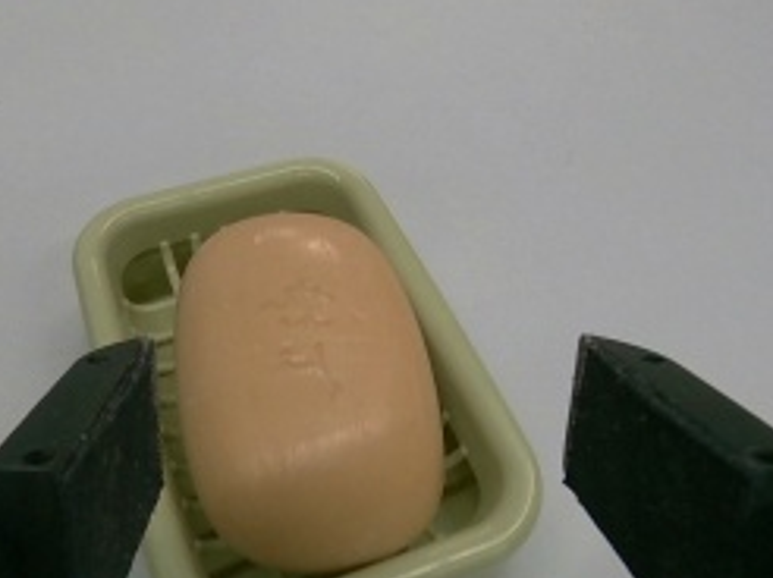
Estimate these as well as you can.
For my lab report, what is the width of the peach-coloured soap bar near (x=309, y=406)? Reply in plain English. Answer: The span of the peach-coloured soap bar near (x=309, y=406) from edge to edge is 5.4 cm.
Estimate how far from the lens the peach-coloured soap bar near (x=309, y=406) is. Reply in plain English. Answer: The peach-coloured soap bar near (x=309, y=406) appears at a camera distance of 13.8 cm.
